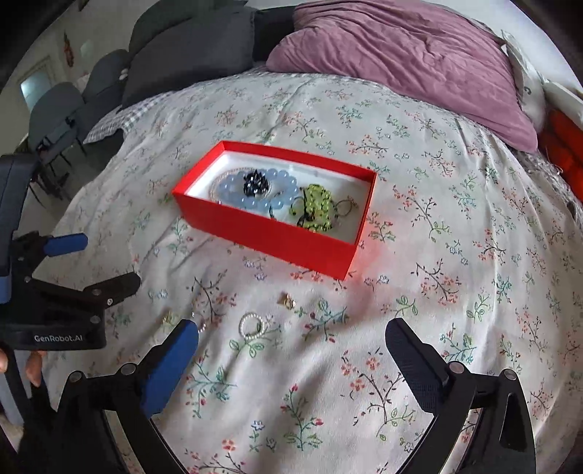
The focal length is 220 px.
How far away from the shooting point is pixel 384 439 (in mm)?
116

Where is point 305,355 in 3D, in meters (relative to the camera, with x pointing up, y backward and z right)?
(-0.075, -0.160, 0.010)

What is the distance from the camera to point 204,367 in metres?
0.158

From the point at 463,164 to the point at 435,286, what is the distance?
22.3cm

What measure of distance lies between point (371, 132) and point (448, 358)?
1.020ft

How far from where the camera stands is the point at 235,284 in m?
0.192

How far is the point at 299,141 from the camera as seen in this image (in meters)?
0.296

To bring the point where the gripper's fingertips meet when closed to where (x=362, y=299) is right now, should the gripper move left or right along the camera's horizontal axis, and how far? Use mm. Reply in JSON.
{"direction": "right", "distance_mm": 57}

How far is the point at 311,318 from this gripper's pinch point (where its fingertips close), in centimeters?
5.1

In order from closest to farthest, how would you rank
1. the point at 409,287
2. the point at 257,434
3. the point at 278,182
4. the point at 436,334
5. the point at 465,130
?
the point at 257,434 → the point at 436,334 → the point at 409,287 → the point at 278,182 → the point at 465,130

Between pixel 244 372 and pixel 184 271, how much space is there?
11.2 centimetres

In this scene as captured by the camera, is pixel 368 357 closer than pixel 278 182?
Yes

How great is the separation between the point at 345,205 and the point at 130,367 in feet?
0.628

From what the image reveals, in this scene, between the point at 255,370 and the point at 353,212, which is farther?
the point at 353,212

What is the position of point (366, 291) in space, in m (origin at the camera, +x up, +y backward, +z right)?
(-0.030, -0.185, 0.064)

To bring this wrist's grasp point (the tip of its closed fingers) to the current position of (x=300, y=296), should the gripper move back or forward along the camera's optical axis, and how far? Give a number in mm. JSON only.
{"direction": "forward", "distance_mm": 57}

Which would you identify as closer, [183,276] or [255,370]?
[255,370]

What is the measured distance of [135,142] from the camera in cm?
43.6

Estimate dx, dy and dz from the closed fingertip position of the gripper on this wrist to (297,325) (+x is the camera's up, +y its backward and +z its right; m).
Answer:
(-0.018, -0.044, 0.003)

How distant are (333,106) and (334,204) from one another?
0.769 ft

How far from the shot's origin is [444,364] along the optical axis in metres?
0.064

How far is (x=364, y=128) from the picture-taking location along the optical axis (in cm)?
29.1

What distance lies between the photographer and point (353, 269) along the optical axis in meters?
0.200

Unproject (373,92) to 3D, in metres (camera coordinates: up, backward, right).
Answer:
(0.324, -0.334, 0.160)

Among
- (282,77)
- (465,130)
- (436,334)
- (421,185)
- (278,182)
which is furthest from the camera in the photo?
(282,77)

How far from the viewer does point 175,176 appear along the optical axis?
28.4 centimetres

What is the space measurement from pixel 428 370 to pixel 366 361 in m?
0.096
